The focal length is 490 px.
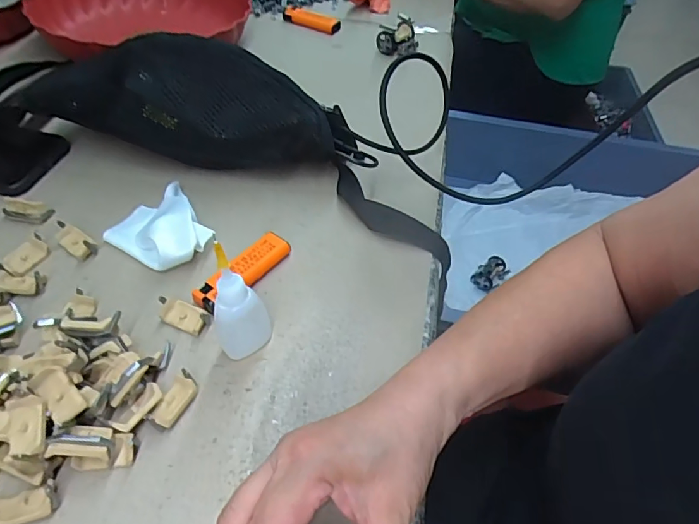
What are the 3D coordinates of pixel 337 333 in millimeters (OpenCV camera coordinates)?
(-8, 50, 346)

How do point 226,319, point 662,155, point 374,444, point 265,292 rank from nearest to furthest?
point 374,444 → point 226,319 → point 265,292 → point 662,155

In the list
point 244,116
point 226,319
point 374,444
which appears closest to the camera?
point 374,444

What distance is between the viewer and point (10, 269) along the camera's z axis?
0.363 m

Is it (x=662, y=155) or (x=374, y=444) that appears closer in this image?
(x=374, y=444)

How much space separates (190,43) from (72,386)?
0.303m

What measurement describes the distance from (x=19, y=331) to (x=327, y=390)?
211 millimetres

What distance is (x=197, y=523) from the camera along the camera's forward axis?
0.262 meters

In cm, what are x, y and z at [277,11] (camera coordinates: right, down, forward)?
(-10.5, -36.6, 71.7)

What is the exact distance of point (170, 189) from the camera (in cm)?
41.8

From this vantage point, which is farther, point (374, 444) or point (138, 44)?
point (138, 44)

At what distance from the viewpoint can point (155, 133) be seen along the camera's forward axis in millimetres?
424

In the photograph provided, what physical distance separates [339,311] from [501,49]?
0.665 metres

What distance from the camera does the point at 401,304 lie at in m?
0.368

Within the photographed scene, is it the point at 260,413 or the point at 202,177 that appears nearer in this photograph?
the point at 260,413

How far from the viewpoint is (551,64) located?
32.61 inches

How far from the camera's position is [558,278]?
0.317m

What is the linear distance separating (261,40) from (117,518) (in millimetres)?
646

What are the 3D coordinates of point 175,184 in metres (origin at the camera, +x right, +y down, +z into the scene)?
(-0.149, -0.066, 0.423)

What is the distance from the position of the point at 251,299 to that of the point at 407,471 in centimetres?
13.5

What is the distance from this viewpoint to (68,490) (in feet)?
0.882

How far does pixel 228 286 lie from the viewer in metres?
0.289

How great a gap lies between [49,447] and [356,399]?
17.1cm
